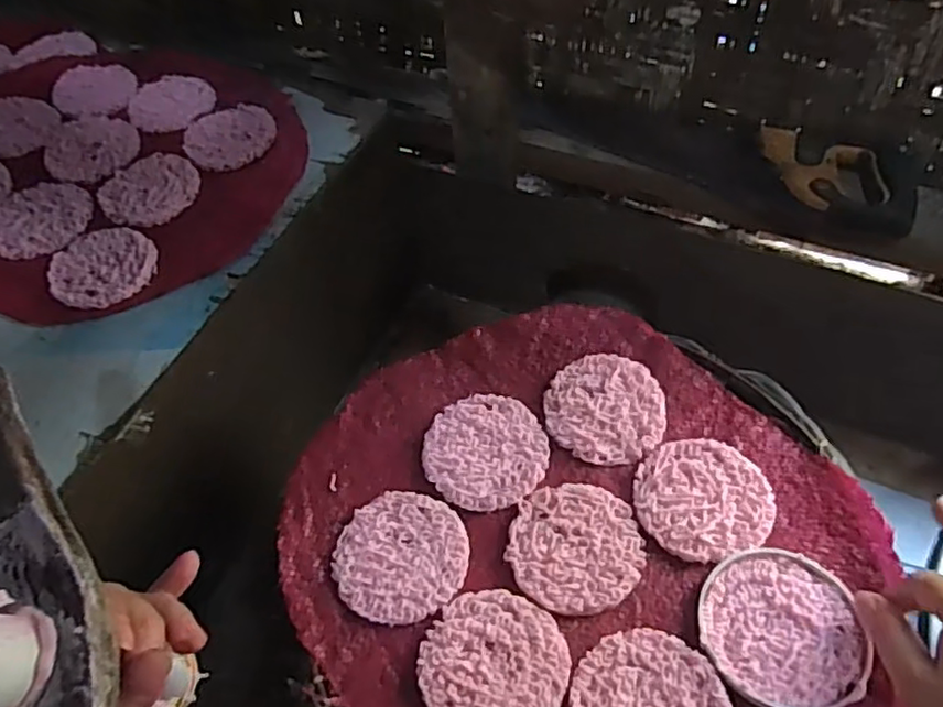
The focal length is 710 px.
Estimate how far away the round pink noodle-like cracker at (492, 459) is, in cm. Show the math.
Edge pixels: (420, 452), (549, 452)
Real size ≈ 8.5 cm
Apparent size = 549 − 420 = 129 px
Depth = focal length × real size ÷ apparent size = 710 × 8.5 ÷ 129 = 46.8 cm
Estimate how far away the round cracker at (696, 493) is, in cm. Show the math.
Edge pixels: (632, 499), (775, 499)
Real size ≈ 8.9 cm
Apparent size = 775 − 632 = 143 px
Depth = focal length × real size ÷ apparent size = 710 × 8.9 ÷ 143 = 44.2 cm
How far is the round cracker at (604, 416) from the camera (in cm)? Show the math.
Edge pixels: (542, 409), (665, 409)
Real size ≈ 8.3 cm
Apparent size = 665 − 542 = 123 px
Depth = focal length × real size ÷ apparent size = 710 × 8.3 ÷ 123 = 47.9 cm
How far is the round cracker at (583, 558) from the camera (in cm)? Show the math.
Edge pixels: (503, 554), (646, 554)
Real size ≈ 8.6 cm
Apparent size = 646 − 503 = 143 px
Depth = focal length × real size ÷ apparent size = 710 × 8.6 ÷ 143 = 42.7 cm
